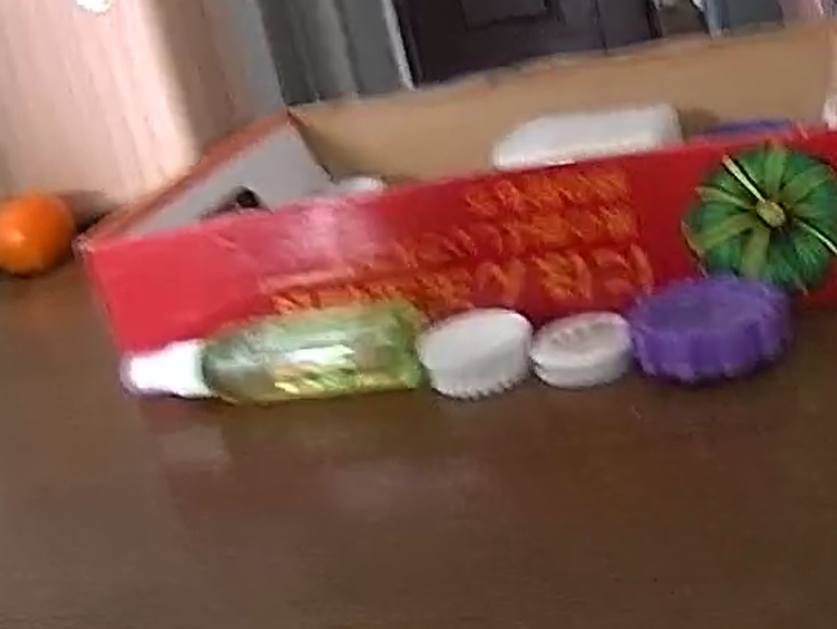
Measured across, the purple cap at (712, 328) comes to 5.4 cm.
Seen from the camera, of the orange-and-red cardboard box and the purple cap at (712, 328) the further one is the orange-and-red cardboard box.
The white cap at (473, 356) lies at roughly 41.0 cm from the camera.
